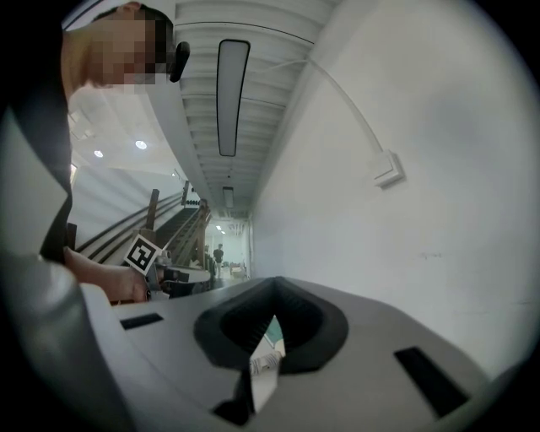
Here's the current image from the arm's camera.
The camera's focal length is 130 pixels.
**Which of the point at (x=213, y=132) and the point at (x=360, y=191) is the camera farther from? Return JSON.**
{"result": "point at (x=213, y=132)"}

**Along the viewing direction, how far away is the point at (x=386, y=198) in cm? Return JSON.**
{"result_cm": 33.0}

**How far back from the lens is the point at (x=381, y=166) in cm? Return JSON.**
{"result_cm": 30.6}

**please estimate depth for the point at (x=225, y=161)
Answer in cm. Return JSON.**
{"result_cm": 209.1}

